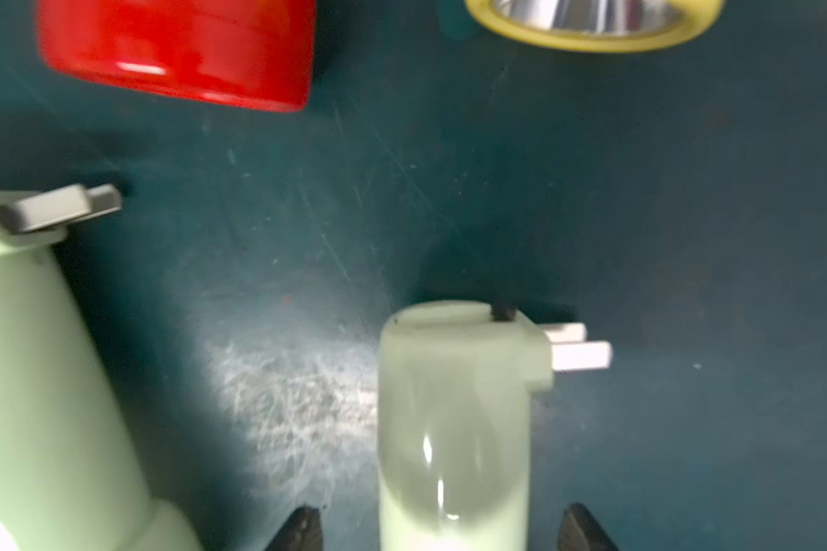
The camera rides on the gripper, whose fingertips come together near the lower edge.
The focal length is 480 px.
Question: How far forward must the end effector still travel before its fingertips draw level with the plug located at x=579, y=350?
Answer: The approach depth from the fingertips to the plug located at x=579, y=350 is about 4 cm.

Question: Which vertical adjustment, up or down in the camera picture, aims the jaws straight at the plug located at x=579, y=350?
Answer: For the jaws to point directly at the plug located at x=579, y=350, the camera frame direction is up.

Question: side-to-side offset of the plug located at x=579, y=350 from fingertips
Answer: Compared with the fingertips, the plug located at x=579, y=350 sits off to the side by 4 cm to the right.

